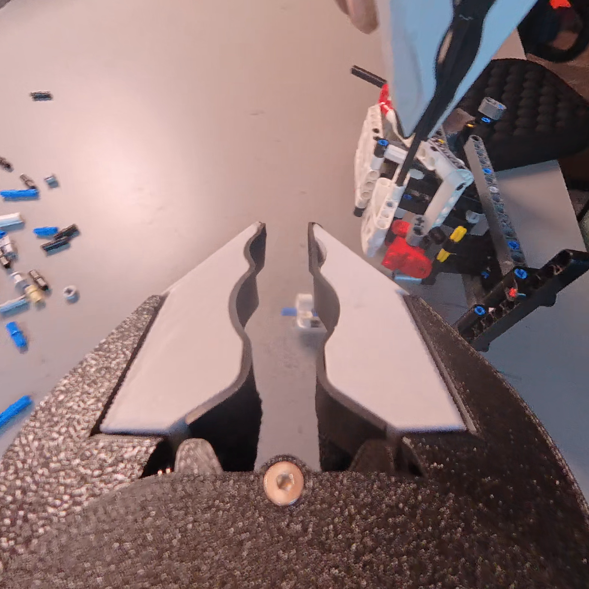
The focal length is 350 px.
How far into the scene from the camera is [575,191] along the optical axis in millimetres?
392

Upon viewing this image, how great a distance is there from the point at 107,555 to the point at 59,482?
0.058ft

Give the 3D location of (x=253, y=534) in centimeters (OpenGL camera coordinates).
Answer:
(-0.6, -3.2, -5.0)

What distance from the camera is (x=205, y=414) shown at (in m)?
0.068

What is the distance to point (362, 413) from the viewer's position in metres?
0.070

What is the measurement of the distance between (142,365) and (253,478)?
0.120 ft

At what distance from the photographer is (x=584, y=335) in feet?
0.731

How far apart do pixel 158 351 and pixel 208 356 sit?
0.46 inches

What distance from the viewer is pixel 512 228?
0.171m

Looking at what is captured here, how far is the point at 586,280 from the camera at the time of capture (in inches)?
9.44

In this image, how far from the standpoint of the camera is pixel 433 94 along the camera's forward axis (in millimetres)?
136

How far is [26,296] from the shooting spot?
0.209m

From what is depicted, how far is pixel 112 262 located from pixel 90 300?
2.9 cm

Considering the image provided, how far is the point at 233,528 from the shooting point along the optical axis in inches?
1.98

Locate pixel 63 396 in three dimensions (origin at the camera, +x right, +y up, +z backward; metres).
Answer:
(-0.046, -0.020, -0.070)

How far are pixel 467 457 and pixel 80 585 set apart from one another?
59 millimetres

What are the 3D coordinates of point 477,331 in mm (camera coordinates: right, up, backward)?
(90, -17, -173)
